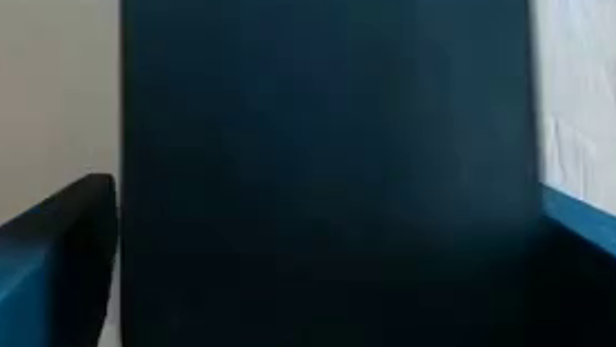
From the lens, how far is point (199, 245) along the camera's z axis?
0.082 meters

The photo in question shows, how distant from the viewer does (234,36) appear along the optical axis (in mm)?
81

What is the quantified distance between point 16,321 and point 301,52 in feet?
0.136

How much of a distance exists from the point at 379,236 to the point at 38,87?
77 millimetres

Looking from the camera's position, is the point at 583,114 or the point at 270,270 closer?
the point at 270,270

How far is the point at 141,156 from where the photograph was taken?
80 mm

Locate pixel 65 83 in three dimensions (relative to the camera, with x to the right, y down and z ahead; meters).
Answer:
(-0.045, -0.017, 0.130)

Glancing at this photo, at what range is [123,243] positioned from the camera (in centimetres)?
8.1

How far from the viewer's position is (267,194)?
0.083 meters

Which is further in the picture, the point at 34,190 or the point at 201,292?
the point at 34,190

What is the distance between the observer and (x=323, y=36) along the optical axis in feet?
0.271

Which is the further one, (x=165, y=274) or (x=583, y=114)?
(x=583, y=114)

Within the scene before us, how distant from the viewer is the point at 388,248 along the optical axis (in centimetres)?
8.6

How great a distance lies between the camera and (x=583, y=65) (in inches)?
5.50

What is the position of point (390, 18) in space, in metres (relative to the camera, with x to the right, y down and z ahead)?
(0.009, -0.018, 0.084)

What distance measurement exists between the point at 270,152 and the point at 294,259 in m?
0.012

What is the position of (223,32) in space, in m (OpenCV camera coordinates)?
(-0.010, -0.016, 0.081)

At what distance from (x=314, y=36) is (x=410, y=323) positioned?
35 millimetres

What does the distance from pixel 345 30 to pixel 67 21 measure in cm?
6.9

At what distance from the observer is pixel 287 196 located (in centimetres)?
8.3
